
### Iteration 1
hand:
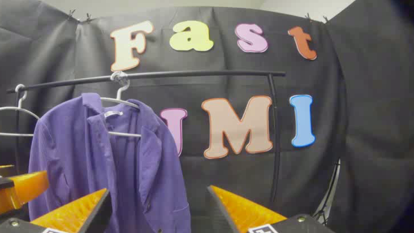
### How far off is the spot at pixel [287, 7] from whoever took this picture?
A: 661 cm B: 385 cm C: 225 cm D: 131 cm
D

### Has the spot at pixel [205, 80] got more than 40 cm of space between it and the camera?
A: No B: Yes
B

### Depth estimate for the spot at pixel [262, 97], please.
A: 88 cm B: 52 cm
A


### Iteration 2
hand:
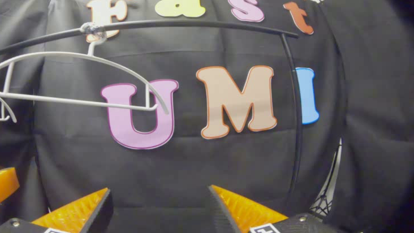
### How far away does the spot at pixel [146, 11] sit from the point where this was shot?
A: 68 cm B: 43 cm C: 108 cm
A

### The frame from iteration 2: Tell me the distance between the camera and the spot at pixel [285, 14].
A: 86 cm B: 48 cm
A

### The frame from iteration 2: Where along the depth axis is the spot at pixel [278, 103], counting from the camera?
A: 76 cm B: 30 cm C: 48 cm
A

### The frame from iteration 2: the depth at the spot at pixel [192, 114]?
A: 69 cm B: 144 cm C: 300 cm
A

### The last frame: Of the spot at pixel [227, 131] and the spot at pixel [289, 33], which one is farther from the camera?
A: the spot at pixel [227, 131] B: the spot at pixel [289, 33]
A

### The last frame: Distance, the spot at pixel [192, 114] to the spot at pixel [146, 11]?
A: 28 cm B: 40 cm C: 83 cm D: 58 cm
D

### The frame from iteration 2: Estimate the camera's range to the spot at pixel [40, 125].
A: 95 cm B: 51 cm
B

